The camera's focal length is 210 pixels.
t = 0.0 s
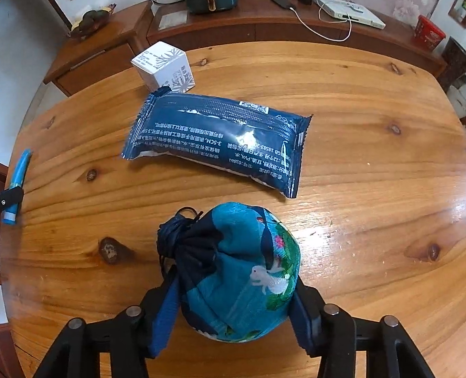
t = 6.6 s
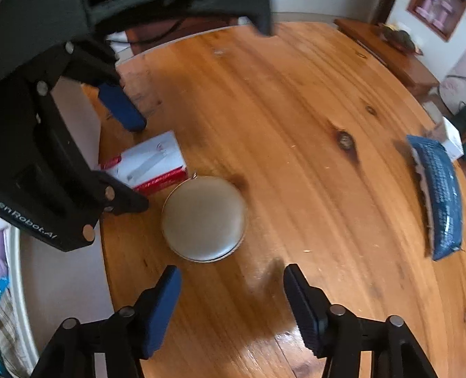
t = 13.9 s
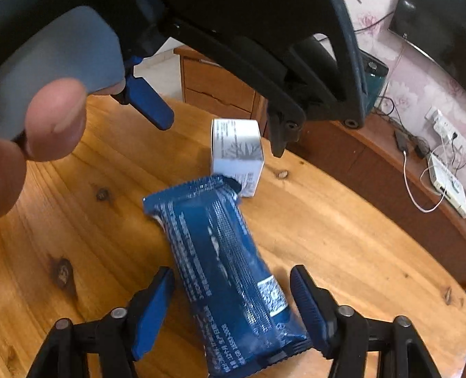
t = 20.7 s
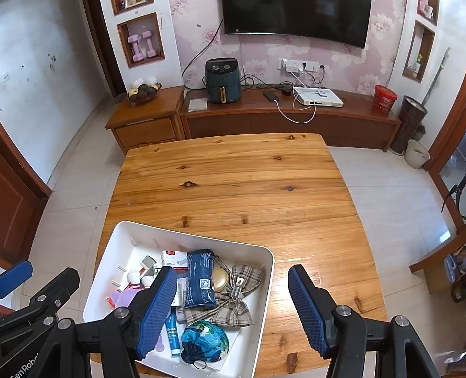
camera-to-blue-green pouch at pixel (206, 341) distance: 265 mm
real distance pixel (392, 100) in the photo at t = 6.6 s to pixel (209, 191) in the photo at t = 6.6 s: 245 mm
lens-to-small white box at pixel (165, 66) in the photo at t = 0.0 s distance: 126 mm
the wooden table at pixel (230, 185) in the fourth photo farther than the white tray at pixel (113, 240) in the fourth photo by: 151 mm
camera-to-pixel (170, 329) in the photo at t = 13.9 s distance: 95 mm
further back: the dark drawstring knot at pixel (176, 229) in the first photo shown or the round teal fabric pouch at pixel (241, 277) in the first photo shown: the dark drawstring knot
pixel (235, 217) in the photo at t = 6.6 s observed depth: 130 mm
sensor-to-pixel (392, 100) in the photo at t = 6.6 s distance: 190 mm
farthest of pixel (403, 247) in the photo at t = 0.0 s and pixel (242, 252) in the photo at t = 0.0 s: pixel (403, 247) in the photo at t = 0.0 s
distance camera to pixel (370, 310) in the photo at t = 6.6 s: 112 mm
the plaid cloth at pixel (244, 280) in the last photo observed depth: 360 mm
